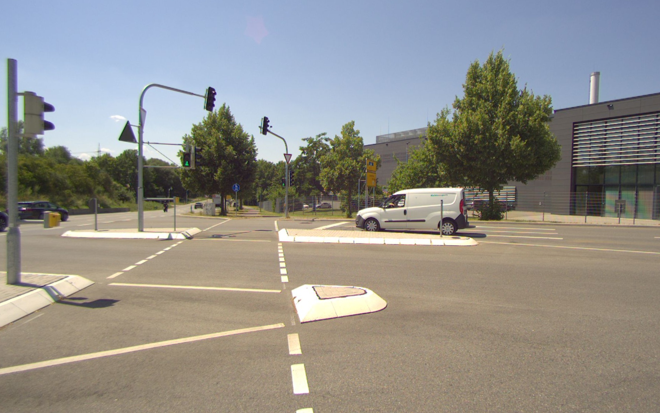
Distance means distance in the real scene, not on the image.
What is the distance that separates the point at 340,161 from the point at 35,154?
157ft

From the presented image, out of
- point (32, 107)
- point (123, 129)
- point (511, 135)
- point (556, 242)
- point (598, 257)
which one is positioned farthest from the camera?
point (511, 135)

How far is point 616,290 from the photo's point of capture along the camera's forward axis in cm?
593

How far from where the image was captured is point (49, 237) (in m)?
12.4

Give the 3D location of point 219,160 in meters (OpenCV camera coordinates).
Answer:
(-10.76, -4.34, 35.30)

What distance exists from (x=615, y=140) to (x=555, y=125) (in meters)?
6.14

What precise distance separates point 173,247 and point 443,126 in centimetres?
1781

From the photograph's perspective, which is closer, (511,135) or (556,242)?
(556,242)

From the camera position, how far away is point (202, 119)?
38.1m

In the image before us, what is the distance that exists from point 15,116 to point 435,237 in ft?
34.8

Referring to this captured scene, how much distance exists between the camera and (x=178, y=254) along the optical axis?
902 cm

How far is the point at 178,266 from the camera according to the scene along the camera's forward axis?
756 cm

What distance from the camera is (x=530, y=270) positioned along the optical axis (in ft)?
24.5

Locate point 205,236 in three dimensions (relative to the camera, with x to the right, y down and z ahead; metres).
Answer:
(-4.33, 1.01, 12.61)

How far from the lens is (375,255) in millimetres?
9258

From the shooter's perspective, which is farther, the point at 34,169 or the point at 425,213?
the point at 34,169

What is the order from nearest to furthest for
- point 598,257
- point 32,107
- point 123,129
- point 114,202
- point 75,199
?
point 32,107 → point 598,257 → point 123,129 → point 75,199 → point 114,202

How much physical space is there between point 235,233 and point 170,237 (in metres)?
2.24

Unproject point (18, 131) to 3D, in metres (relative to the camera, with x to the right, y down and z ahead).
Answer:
(-4.48, -1.03, 5.24)

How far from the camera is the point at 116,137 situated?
41.5ft

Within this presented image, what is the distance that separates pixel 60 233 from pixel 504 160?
21.5m

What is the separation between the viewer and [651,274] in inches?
280

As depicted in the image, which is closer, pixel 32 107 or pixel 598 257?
pixel 32 107
